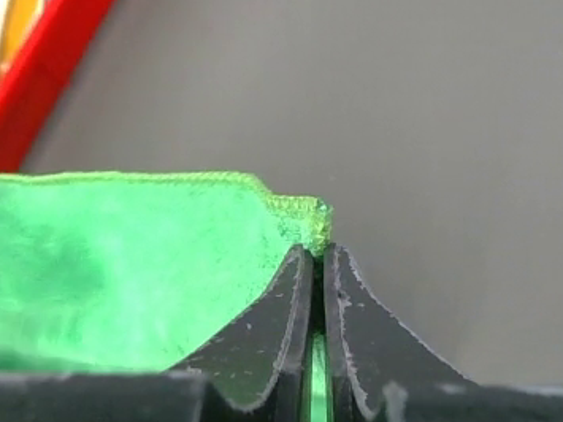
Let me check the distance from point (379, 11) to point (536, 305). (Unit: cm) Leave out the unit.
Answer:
29.5
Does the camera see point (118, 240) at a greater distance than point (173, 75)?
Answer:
no
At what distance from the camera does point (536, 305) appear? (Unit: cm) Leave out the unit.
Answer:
44.0
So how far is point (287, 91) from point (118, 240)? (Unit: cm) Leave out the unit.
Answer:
38.6
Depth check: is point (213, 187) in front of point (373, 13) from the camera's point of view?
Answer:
yes
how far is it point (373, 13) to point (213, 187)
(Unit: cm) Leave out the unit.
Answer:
43.5
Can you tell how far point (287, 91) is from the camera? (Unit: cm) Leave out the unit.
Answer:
55.5
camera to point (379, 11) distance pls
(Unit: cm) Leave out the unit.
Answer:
56.0
